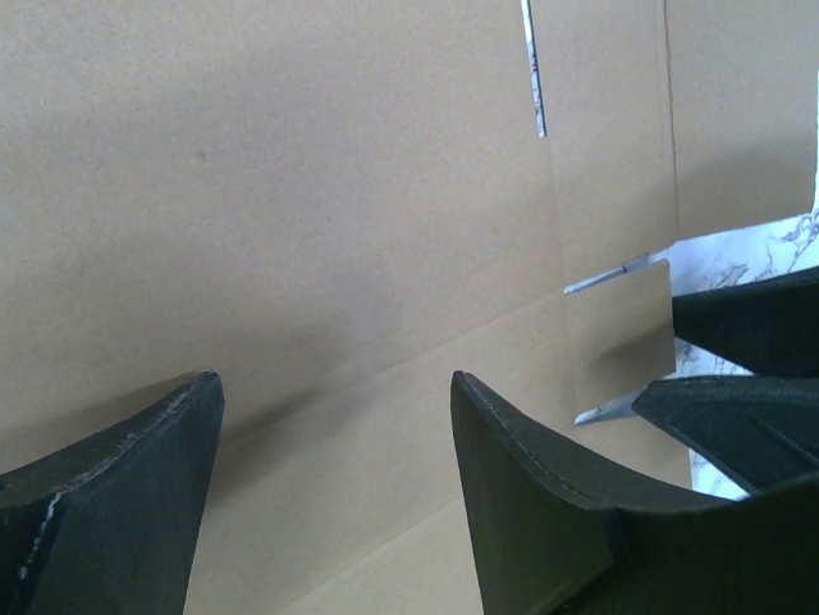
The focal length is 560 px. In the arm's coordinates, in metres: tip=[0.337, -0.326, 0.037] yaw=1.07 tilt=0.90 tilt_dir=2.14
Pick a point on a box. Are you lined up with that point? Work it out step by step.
Box: pixel (146, 191)
Going straight down, the gripper lands at: (301, 370)
Error right in the picture ≈ -0.042 m
Error up in the picture ≈ 0.050 m
Picture right, in the arm's axes = (cos(yaw), sin(yaw)) = (cos(1.07), sin(1.07)) = (0.480, 0.877)
Picture up, in the arm's axes = (-sin(yaw), cos(yaw)) = (-0.877, 0.480)
Move = error right * picture right + error up * picture up = -0.042 * (0.480, 0.877) + 0.050 * (-0.877, 0.480) = (-0.064, -0.013) m
Goal = tip + move = (0.337, -0.326) + (-0.064, -0.013) = (0.273, -0.339) m
Length of the move = sqrt((-0.064)^2 + (-0.013)^2) = 0.065 m
Lined up (within 0.02 m)? 0.065 >= 0.02, so no
